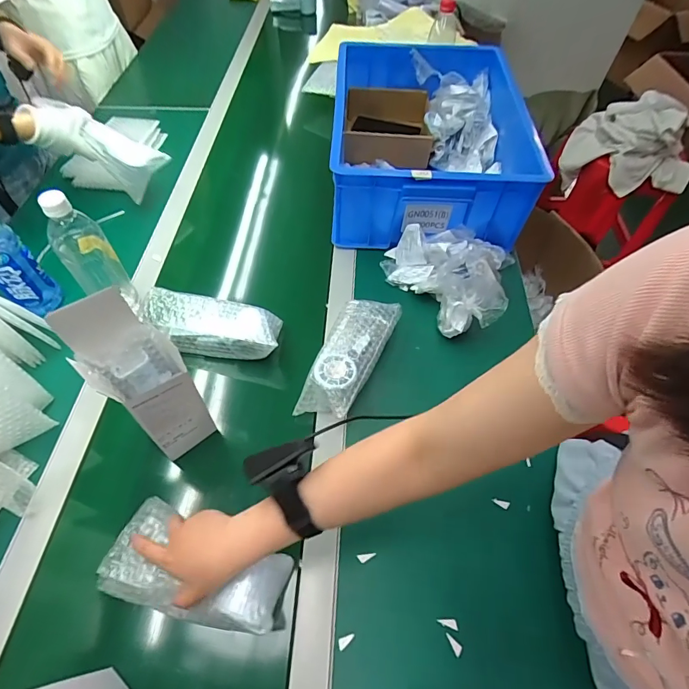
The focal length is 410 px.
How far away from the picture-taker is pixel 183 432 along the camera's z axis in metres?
0.518

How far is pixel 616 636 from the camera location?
0.324 m

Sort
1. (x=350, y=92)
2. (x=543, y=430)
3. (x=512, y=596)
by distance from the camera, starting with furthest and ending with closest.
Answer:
(x=350, y=92), (x=512, y=596), (x=543, y=430)

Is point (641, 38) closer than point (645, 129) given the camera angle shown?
No

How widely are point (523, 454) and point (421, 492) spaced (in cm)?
10.3

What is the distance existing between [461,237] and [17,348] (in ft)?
2.324

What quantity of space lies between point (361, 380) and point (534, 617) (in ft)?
1.076

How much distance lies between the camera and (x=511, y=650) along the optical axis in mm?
439

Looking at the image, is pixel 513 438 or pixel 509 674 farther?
pixel 509 674

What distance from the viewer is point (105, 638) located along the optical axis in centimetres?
68.9

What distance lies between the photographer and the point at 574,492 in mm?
459

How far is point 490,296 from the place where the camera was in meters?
0.595

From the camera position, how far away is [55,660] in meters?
0.628

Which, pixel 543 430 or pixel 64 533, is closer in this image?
pixel 543 430

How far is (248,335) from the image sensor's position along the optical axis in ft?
1.928

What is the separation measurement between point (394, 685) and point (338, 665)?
0.196 ft

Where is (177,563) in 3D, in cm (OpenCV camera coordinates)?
(-17.0, 22.2, 41.6)

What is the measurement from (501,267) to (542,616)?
520 millimetres

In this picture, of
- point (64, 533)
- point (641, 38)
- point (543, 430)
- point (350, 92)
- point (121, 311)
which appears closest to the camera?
point (543, 430)

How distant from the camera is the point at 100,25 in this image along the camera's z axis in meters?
0.992

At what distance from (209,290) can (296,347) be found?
2.563ft

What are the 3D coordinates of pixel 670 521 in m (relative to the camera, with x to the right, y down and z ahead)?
(0.166, 0.090, 0.214)

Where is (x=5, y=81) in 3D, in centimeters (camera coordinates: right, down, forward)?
(-64.5, -50.1, 77.1)
